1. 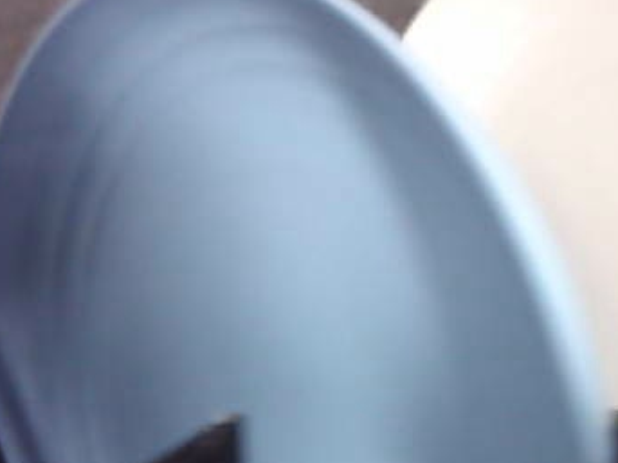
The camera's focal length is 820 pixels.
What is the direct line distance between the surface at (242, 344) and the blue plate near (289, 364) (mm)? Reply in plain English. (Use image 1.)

Roughly 14 millimetres in a straight line.

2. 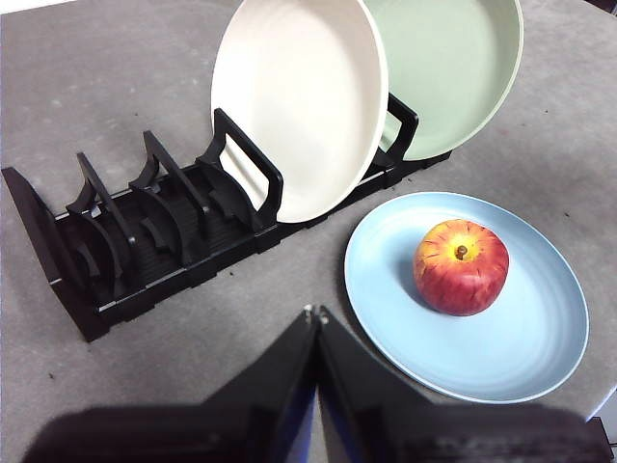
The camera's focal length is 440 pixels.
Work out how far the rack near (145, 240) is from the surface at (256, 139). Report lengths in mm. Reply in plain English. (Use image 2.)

~140 millimetres

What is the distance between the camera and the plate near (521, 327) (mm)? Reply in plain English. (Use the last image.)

Its depth is about 365 millimetres.

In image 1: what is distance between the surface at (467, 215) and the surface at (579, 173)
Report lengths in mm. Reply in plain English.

Roughly 111 millimetres in a straight line.

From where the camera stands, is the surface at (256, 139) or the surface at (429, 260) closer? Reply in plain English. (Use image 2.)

The surface at (429, 260), I think.

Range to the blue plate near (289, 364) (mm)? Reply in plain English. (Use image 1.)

Approximately 175 millimetres.

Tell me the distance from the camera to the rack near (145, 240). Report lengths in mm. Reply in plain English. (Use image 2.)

The depth is 377 millimetres.

